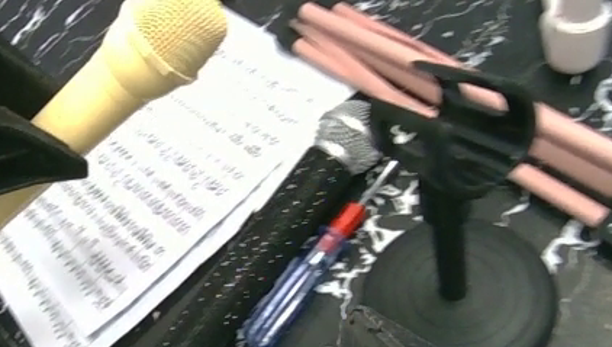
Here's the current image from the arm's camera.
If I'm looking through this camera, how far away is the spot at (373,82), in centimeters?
50.0
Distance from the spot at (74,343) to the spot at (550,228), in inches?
13.3
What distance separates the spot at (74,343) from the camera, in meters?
0.447
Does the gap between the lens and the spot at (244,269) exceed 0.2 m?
yes
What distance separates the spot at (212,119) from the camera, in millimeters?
548
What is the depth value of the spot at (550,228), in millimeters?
422
